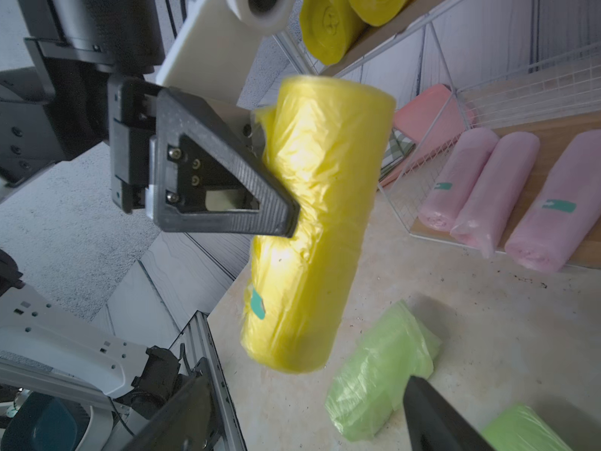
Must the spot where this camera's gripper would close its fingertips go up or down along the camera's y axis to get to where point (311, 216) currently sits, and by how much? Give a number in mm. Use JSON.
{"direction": "up", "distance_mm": 59}

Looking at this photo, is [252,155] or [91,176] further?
[91,176]

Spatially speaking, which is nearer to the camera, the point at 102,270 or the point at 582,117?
the point at 582,117

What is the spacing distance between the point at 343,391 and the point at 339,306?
6.70 inches

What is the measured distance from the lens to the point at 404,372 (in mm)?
227

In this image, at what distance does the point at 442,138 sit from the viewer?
43.7cm

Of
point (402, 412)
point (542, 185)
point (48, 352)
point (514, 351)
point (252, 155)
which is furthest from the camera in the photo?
point (48, 352)

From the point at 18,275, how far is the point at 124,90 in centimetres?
35.3

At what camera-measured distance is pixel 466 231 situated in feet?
0.860

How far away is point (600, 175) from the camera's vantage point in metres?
0.206

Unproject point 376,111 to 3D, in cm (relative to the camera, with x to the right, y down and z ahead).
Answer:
(2.9, -4.0, 9.7)

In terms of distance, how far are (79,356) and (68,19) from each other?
373 mm

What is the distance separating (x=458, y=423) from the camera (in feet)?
0.209

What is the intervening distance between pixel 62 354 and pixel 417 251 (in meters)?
0.491

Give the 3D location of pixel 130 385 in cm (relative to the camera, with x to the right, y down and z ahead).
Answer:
(-25.1, 22.0, 37.0)

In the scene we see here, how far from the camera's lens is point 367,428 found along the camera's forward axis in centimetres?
23.1

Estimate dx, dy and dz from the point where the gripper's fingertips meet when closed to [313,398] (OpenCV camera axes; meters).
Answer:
(0.014, 0.159, 0.231)

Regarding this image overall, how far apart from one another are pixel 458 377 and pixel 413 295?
0.098 metres

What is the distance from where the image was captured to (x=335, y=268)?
10.9 centimetres

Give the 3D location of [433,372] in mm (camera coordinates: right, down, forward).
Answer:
(137, 141, 248)

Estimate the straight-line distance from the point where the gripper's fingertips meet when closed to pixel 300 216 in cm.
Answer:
6.0

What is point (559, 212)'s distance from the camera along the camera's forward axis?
0.208 meters

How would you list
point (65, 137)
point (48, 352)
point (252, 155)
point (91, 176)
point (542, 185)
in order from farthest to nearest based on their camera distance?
1. point (91, 176)
2. point (48, 352)
3. point (542, 185)
4. point (65, 137)
5. point (252, 155)

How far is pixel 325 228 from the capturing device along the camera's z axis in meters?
0.103

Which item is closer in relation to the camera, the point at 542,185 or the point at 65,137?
the point at 65,137

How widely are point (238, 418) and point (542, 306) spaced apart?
16.70 inches

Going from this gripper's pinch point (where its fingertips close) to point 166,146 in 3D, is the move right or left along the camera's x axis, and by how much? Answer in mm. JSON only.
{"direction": "left", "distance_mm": 64}
